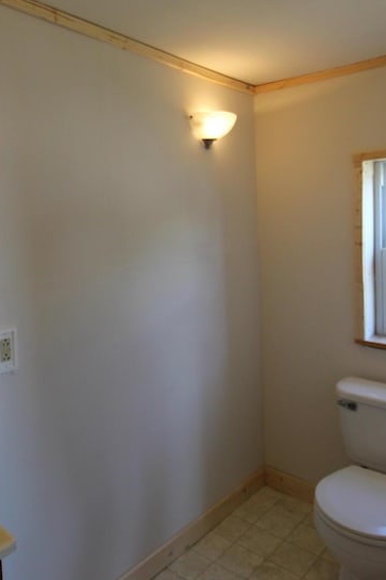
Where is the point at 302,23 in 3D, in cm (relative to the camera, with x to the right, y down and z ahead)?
(43, -105, 186)

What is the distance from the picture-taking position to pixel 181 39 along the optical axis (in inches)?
75.5

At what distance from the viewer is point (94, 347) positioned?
1.84 m

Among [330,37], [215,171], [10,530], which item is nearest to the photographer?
[10,530]

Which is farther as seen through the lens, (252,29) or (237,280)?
(237,280)

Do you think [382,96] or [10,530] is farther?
[382,96]

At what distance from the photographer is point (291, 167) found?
105 inches

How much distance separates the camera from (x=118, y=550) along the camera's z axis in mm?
2053

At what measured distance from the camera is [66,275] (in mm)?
1699

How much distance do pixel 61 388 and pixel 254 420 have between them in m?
1.51

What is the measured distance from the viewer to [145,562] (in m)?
2.18

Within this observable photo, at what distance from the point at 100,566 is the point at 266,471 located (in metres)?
1.31

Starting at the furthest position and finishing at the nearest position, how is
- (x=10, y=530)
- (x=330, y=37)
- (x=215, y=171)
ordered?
(x=215, y=171)
(x=330, y=37)
(x=10, y=530)

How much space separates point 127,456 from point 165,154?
4.29 feet

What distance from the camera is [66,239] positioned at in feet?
5.53

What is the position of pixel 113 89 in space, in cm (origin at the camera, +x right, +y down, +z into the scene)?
(-32, -80, 182)

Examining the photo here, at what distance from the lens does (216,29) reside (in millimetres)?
1838

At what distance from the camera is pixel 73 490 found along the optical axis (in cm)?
182

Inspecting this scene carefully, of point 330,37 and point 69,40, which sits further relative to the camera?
point 330,37

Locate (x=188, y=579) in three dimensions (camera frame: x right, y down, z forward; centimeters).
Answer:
(-3, 126, 224)

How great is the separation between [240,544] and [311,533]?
36 cm

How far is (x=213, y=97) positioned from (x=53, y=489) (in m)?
1.92

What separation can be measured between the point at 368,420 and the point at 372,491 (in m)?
0.33
